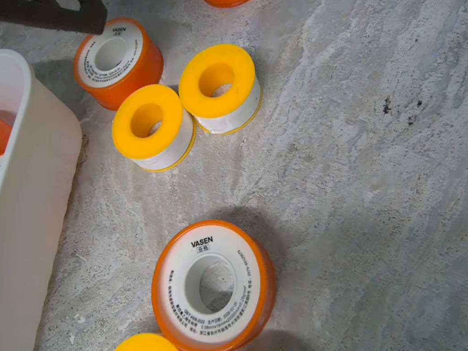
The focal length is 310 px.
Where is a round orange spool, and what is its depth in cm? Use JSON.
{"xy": [118, 59], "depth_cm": 26.6}
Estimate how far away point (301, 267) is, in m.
0.184
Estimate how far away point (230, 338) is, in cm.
16.1
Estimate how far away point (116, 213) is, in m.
0.230
